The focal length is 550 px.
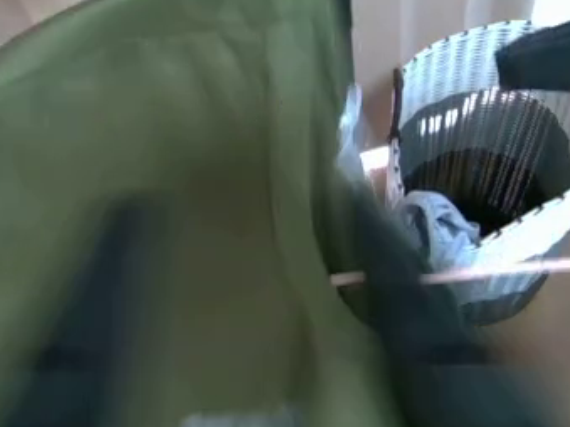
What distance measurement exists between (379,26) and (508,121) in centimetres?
34.4

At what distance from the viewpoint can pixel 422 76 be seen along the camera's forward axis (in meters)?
1.067

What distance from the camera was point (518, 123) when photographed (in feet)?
3.965

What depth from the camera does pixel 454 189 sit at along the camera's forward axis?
1.307 meters

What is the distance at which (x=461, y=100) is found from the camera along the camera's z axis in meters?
1.175

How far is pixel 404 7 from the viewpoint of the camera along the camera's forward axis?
1132 mm

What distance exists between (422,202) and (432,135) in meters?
0.487

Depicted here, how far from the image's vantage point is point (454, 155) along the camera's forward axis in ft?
4.219

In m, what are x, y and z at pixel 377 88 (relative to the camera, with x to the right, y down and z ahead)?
(0.193, -0.268, 1.228)

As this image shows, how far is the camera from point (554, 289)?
1.205m

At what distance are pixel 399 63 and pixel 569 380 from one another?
70.2 cm

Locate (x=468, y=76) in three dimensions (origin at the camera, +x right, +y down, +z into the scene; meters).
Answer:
(0.349, -0.265, 1.134)

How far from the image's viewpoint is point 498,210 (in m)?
1.253

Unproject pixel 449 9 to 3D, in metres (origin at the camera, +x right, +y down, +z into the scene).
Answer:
(0.337, -0.425, 1.216)

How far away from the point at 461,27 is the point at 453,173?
1.048 ft

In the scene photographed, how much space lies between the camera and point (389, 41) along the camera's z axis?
3.822 feet

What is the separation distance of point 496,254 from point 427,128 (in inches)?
16.09
